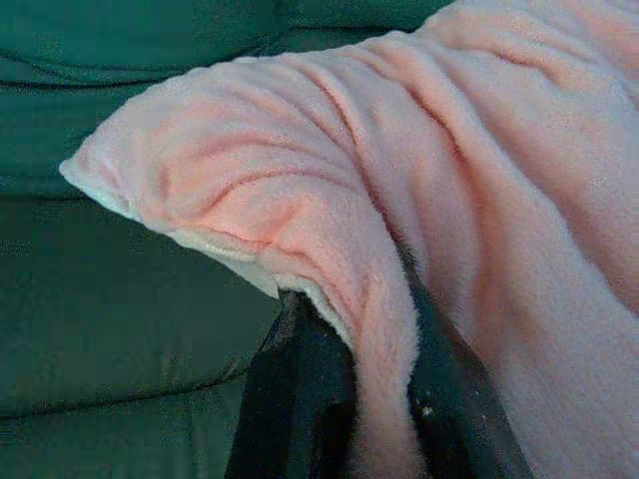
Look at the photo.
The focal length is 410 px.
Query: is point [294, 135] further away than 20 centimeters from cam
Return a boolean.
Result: false
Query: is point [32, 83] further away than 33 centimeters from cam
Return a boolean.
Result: true
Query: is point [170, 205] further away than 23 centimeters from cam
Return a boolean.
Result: false
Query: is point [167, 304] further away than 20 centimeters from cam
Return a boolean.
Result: true
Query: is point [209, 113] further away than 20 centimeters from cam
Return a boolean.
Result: false
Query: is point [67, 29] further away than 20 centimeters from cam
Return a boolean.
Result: true
